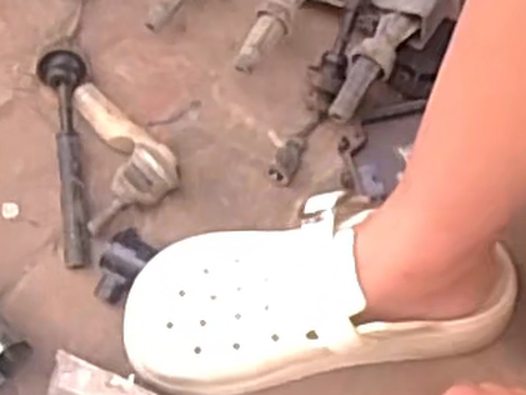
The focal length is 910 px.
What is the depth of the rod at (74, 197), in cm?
66.2
